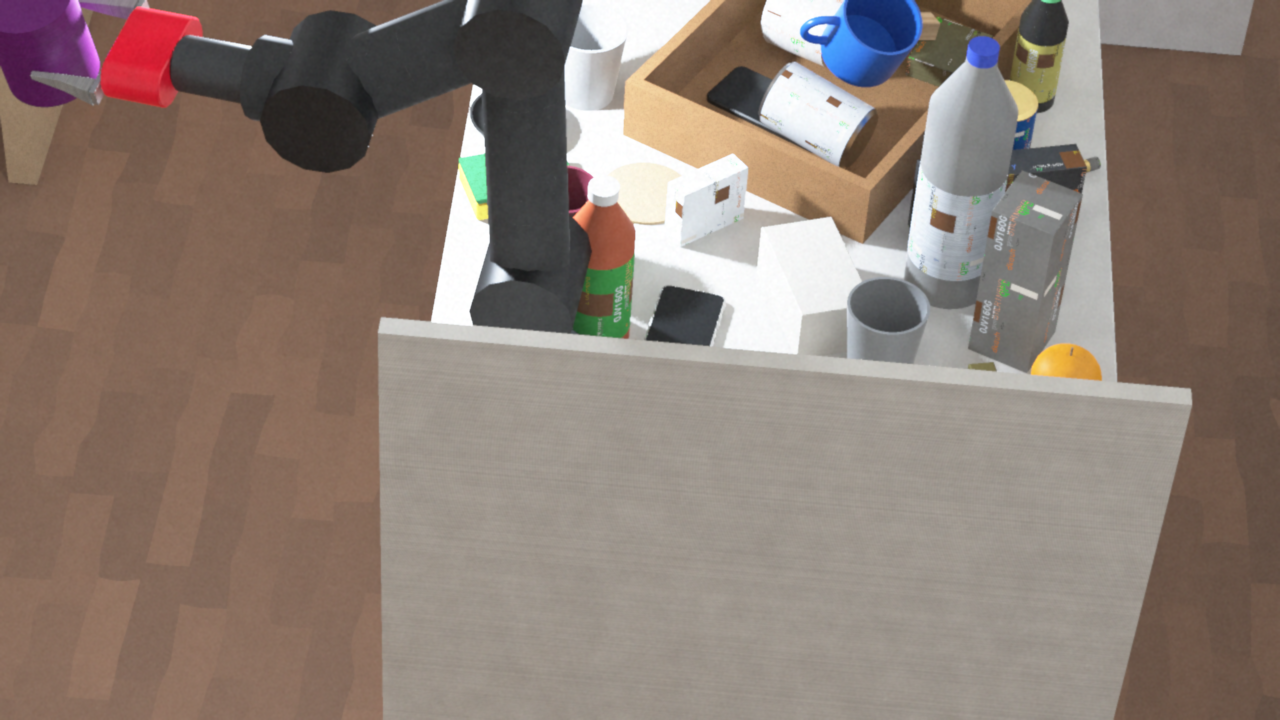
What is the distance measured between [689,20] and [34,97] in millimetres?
811

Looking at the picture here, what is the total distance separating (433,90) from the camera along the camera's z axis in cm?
275.6

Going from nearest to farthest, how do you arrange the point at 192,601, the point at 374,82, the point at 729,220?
the point at 374,82
the point at 729,220
the point at 192,601

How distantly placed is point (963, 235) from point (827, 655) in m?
0.455

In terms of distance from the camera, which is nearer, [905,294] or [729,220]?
[905,294]

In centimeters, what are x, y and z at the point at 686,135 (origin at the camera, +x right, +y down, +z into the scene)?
(5.0, -23.9, 330.0)

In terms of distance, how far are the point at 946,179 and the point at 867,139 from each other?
26.8cm

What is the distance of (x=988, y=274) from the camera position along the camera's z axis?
120.74 inches

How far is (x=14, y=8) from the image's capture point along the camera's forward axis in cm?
281.6

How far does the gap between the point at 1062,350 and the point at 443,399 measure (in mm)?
661

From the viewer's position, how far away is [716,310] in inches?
124.25

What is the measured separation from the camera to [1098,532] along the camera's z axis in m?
2.829

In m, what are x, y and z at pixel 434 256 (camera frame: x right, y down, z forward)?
(-0.298, -0.150, 4.492)

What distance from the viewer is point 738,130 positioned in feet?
10.681

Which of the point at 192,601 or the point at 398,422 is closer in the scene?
the point at 398,422

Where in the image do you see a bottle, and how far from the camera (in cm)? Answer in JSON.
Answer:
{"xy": [606, 263], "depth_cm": 302.5}

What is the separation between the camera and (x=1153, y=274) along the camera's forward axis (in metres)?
4.542

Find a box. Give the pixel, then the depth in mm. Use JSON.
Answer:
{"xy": [706, 200], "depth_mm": 3210}

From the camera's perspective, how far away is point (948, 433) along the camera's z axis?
275.4 cm
